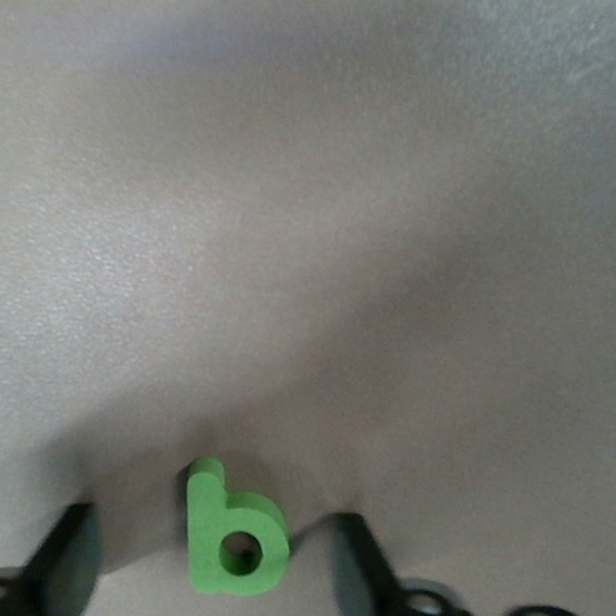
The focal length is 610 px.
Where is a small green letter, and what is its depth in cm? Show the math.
Location: (247, 516)
Endpoints: (187, 526), (286, 526)
Size in pixels = 286 - 187 = 99 px
True size ~ 2.3 cm
Distance from the camera = focal length * true size / size in pixels = 610 * 2.3 / 99 = 14.2 cm
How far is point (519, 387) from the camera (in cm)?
14.0
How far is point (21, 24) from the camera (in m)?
0.125
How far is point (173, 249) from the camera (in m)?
0.135
